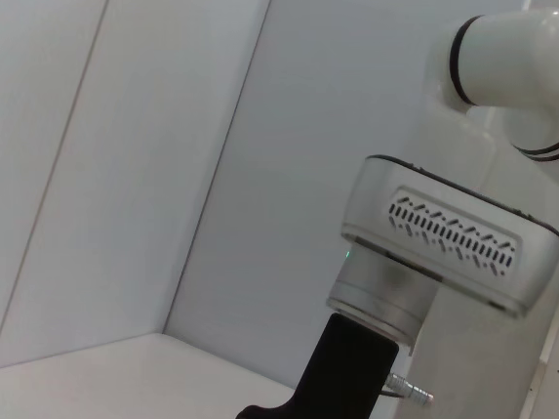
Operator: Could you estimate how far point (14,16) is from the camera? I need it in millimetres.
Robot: I'd estimate 505 mm.
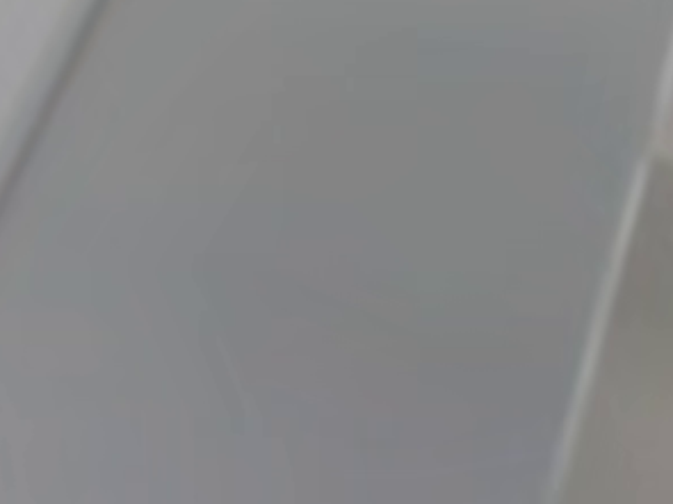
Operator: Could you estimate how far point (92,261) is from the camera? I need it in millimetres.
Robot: I'd estimate 853 mm.
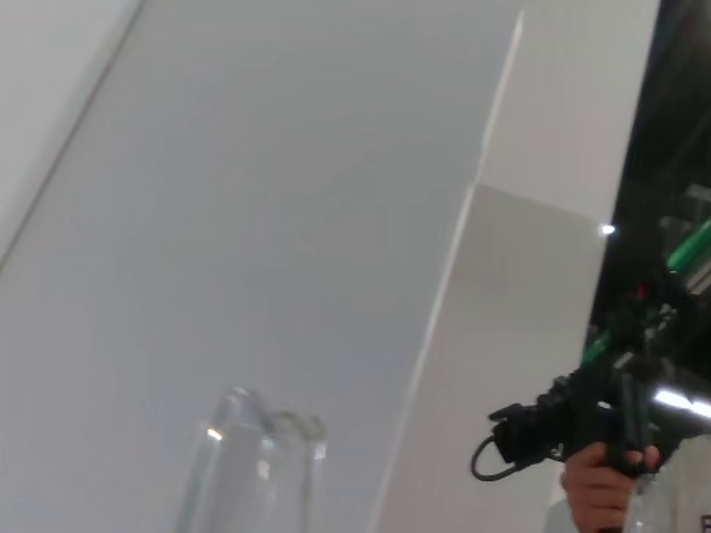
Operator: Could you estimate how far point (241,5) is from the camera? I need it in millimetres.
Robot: I'd estimate 932 mm.
